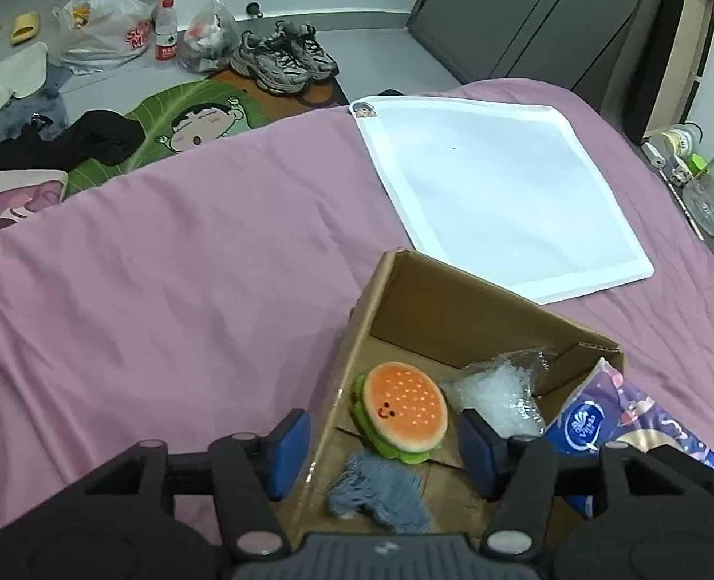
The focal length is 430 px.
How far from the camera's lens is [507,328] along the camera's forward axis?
23.6 centimetres

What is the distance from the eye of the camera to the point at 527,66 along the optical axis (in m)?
1.120

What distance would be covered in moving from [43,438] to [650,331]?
0.520 m

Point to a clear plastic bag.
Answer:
[495,393]

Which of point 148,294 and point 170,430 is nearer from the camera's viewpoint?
point 170,430

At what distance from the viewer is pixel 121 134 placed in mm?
834

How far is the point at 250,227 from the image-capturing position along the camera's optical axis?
0.304 m

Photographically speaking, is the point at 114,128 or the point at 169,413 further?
the point at 114,128

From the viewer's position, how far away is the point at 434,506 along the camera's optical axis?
23.7cm

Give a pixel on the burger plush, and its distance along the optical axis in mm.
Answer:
(403, 415), 230 mm

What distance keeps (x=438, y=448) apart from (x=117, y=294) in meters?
0.236

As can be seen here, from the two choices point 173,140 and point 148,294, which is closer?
point 148,294

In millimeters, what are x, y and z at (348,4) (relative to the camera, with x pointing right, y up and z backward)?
(-45, 993, -1244)

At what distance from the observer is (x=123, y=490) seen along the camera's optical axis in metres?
0.077

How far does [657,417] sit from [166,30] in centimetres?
127.1

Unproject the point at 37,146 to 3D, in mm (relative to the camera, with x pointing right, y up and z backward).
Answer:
(-736, 340, -733)

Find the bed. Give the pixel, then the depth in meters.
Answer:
(159,289), 0.268 meters

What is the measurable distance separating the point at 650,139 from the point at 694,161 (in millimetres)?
131

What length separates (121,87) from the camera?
93.5cm

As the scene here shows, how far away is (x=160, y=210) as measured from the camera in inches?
11.45
